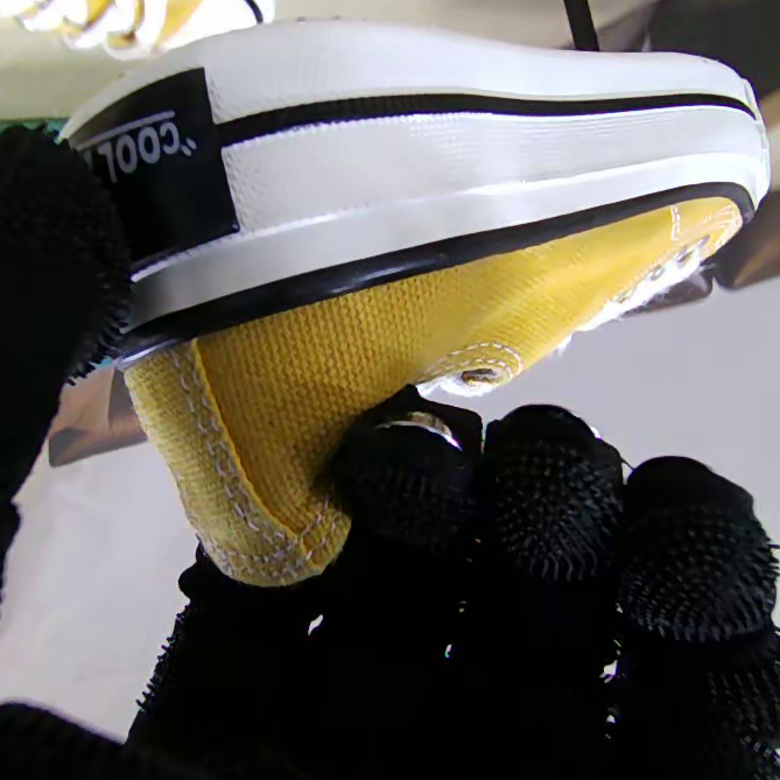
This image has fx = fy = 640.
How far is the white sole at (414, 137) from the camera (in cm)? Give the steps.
Real size ≈ 3.5 cm
Opposite edges: (388, 25), (444, 266)
Size in the image = √((444 - 388)² + (266 - 25)²) = 247 px
Depth = focal length · real size / size in the image = 640 · 3.5 / 247 = 9.1 cm
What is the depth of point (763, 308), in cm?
43.4
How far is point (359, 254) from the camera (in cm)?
8.9
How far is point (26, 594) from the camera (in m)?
0.831
